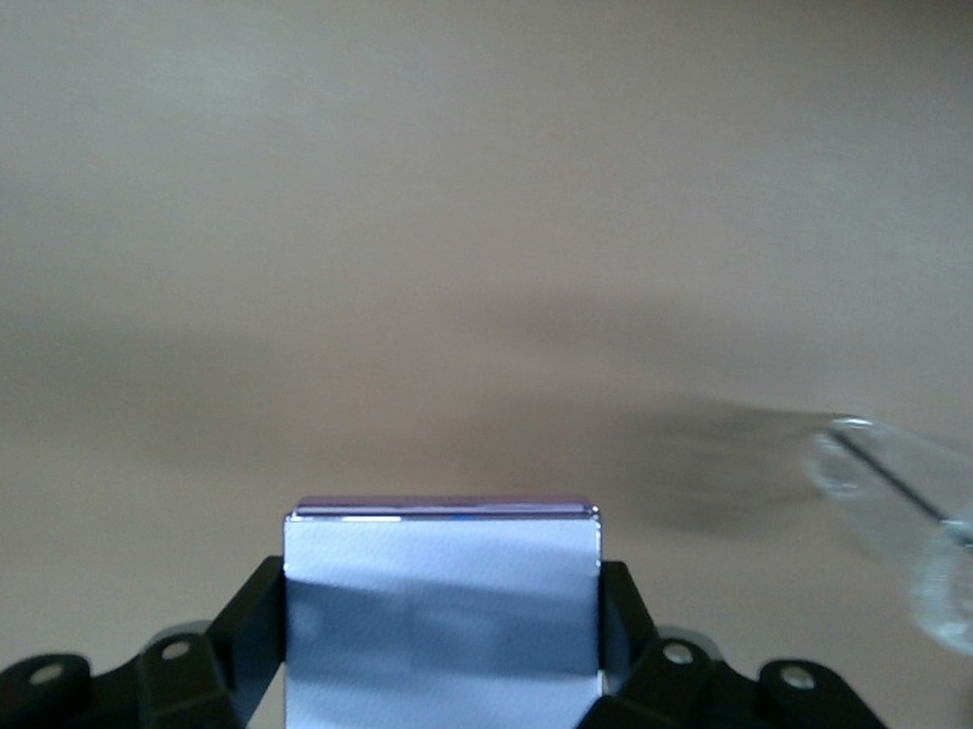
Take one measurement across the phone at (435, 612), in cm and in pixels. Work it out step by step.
True size ≈ 7.3 cm
Opposite edges: (286, 612), (598, 612)
Apparent size = 598 − 286 = 312 px
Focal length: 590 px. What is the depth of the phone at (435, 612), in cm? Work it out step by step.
Depth = focal length × true size ÷ apparent size = 590 × 7.3 ÷ 312 = 13.8 cm
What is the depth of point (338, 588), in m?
0.136
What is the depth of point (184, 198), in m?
0.360
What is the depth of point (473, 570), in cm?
13.5
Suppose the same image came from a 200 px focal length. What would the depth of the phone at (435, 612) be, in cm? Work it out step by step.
Depth = focal length × true size ÷ apparent size = 200 × 7.3 ÷ 312 = 4.7 cm
